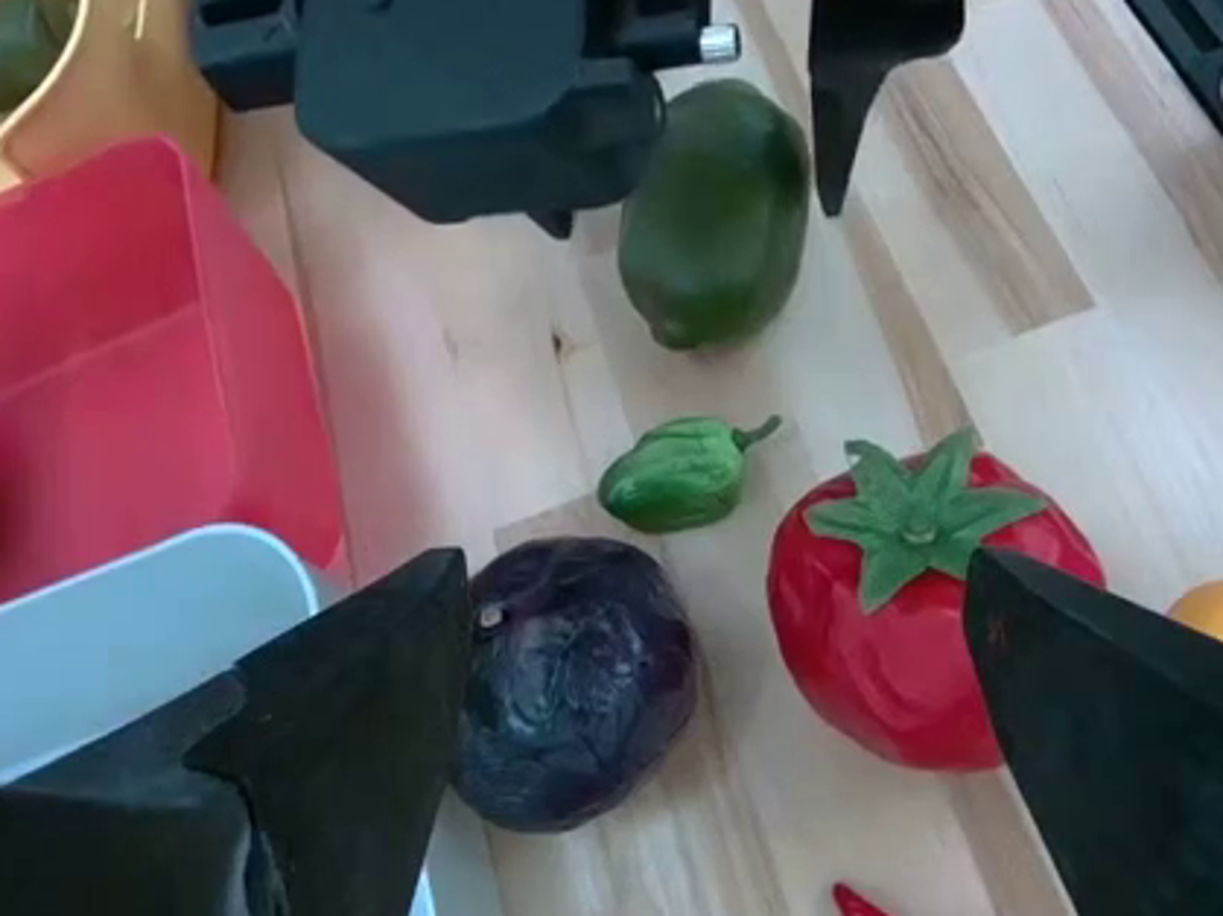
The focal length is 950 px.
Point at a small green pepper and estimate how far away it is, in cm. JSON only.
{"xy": [681, 471], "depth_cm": 24.2}
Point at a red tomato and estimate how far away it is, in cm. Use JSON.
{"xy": [929, 599], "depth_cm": 17.7}
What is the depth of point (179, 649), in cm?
23.4
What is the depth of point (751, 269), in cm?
24.1
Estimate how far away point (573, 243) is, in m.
0.296
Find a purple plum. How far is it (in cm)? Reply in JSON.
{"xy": [576, 684], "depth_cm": 19.2}
